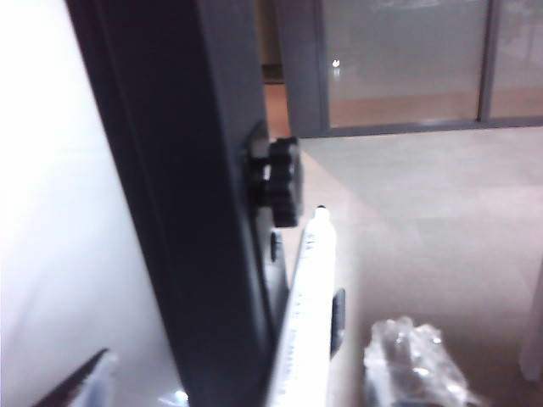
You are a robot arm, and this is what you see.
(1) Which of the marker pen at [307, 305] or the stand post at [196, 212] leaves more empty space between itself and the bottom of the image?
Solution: The stand post
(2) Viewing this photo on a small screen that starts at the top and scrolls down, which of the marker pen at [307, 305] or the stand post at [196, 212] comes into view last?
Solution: The marker pen
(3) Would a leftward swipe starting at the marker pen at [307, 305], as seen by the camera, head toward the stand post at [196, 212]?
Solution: Yes
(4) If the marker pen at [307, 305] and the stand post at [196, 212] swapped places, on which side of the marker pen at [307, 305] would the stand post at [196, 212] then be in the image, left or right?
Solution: Right
